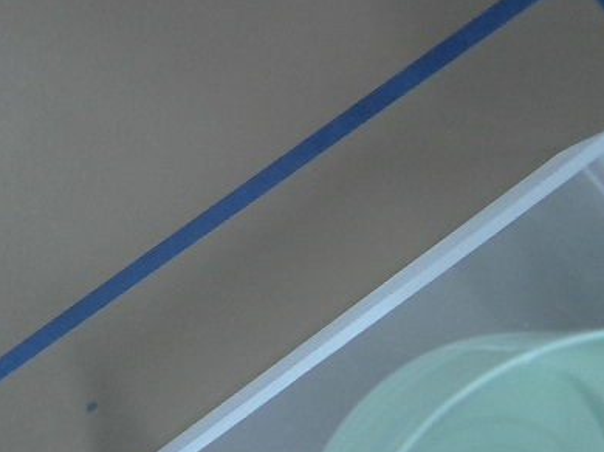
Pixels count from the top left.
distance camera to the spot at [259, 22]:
13.5 in
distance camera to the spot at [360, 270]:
13.7 in
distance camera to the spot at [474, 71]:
13.1 in
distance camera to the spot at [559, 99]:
13.0 in
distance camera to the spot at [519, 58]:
13.0 in
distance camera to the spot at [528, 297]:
13.3 in
